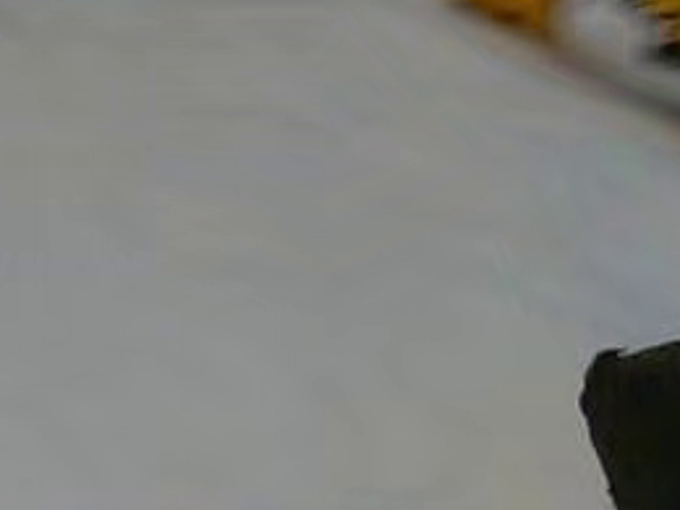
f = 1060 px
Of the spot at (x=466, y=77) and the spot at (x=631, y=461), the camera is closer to the spot at (x=631, y=461).
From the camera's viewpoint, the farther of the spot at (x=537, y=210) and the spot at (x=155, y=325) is the spot at (x=537, y=210).
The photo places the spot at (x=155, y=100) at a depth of 0.54 meters.
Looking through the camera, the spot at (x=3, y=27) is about 0.59 meters away.
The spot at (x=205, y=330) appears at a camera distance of 0.39 meters.
